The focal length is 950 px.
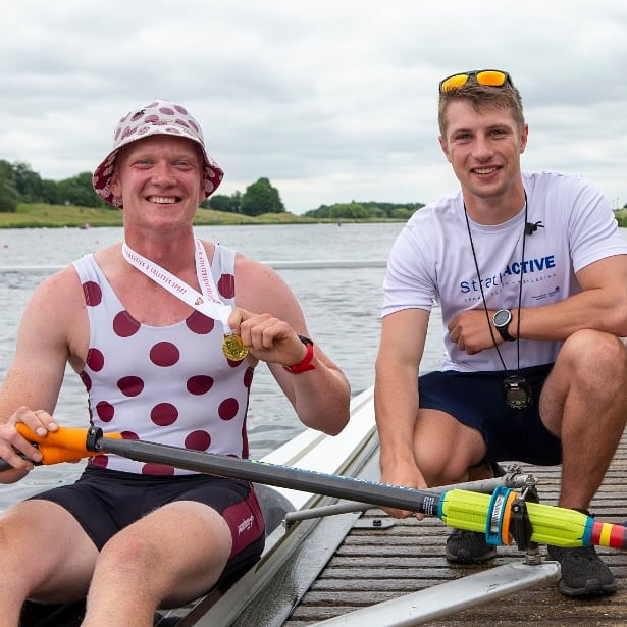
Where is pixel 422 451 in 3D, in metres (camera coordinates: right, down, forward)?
(0.36, 0.45, 3.13)

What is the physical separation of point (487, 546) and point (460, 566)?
12 cm

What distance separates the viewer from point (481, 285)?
133 inches

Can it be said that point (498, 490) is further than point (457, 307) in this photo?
No

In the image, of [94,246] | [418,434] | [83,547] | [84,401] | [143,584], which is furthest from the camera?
[94,246]

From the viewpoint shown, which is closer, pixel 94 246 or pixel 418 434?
pixel 418 434

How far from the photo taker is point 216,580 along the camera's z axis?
8.87 feet

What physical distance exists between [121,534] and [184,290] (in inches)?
31.6

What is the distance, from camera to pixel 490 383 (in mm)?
3395

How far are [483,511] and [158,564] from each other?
791mm

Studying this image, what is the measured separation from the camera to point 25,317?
286 cm

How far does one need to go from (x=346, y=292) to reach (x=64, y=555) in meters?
18.0

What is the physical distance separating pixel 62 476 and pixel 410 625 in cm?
482

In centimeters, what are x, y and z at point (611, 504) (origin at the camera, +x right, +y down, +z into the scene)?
(125, 80, 396)

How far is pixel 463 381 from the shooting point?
3.45 m

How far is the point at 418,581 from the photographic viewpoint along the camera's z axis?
3.12 meters

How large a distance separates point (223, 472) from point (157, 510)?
0.32 m

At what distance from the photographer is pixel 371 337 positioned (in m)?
14.3

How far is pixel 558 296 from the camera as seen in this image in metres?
3.37

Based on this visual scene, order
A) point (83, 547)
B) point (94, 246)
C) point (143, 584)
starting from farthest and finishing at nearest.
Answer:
point (94, 246) > point (83, 547) > point (143, 584)

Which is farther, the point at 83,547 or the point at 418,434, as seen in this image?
the point at 418,434

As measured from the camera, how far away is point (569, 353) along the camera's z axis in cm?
305

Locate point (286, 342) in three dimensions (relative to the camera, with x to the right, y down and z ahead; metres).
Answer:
(-0.07, 0.08, 2.57)
